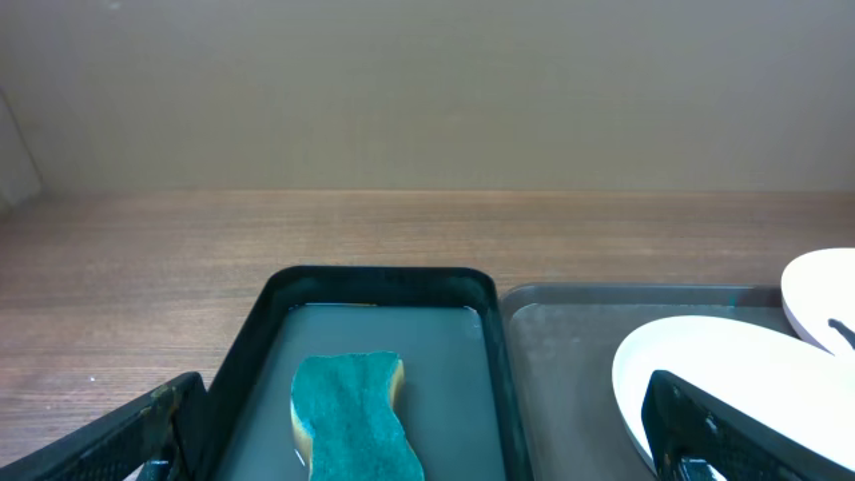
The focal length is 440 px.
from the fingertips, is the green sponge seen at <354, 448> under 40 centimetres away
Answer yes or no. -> yes
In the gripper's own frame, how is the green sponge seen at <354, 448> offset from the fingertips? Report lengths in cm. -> In the end effector's own frame, reaching the green sponge seen at <354, 448> takes a move of 3.9 centimetres to the left, 13.1 centimetres down and 9.0 centimetres forward.
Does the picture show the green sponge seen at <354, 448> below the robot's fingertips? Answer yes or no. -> Yes.
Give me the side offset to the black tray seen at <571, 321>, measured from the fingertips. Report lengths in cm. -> The lateral move that lines the hand up with the black tray seen at <571, 321> is 12.3 centimetres to the right.
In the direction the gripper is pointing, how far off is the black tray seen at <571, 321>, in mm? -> Moving straight along its axis, the tool tip reaches the level of the black tray seen at <571, 321> after 234 millimetres.
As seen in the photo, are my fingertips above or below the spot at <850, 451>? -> The fingertips appear above the spot at <850, 451> in the photo.
